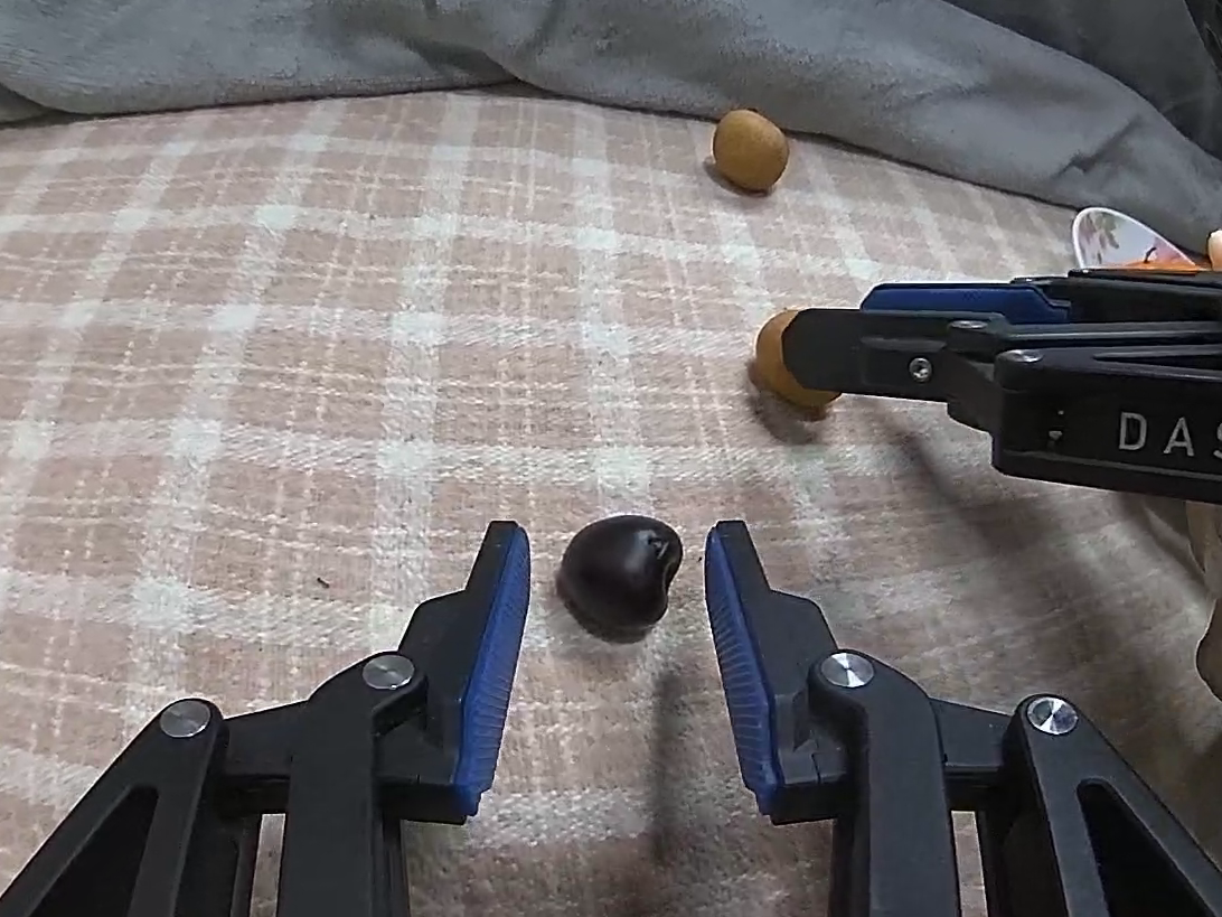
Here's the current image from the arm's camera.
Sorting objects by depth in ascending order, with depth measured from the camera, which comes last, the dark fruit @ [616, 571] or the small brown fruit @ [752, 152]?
The small brown fruit
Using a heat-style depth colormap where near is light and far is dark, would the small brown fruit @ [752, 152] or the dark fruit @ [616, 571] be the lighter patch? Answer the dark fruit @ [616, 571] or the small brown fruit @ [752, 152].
The dark fruit
